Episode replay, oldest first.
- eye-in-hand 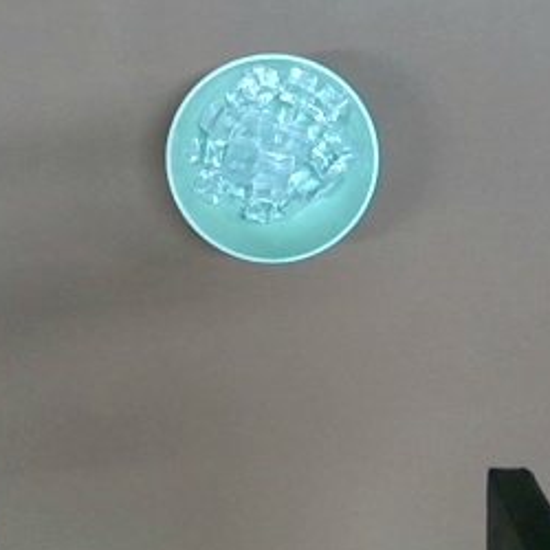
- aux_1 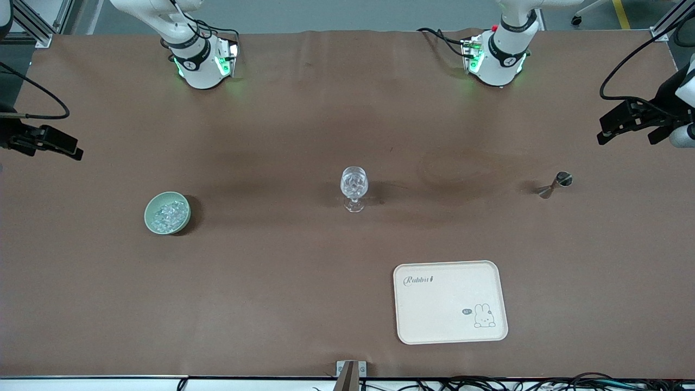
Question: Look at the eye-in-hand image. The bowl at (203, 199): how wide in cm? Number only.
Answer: 13.7

